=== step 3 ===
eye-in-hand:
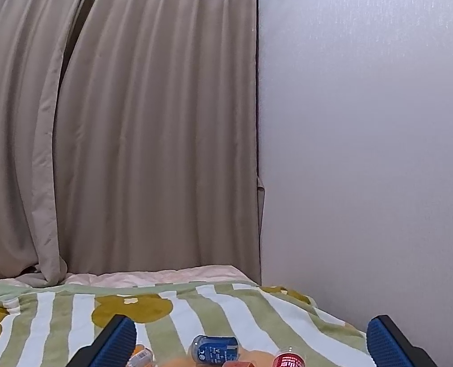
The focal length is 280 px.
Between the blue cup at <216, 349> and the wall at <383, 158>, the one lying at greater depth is the wall.
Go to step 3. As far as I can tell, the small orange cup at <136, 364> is 0.385 m from the camera.
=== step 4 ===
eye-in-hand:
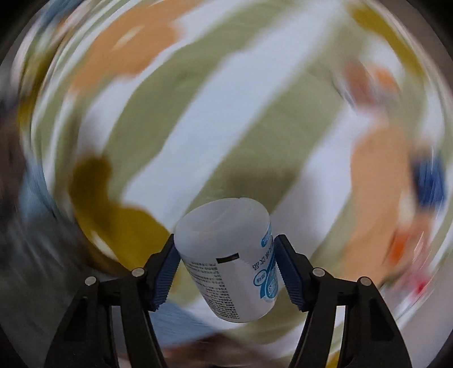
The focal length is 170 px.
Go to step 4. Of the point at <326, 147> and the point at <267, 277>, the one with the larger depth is the point at <326, 147>.
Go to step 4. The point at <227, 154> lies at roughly 0.172 m from the camera.
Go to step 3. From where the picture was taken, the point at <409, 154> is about 0.561 m away.
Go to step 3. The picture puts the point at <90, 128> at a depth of 1.028 m.
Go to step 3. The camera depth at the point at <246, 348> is 0.492 m.
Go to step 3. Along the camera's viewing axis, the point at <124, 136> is 1.094 m out.
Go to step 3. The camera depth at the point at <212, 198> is 1.258 m.
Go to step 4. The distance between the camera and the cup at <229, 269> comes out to 0.090 m.
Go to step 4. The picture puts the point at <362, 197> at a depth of 0.161 m.
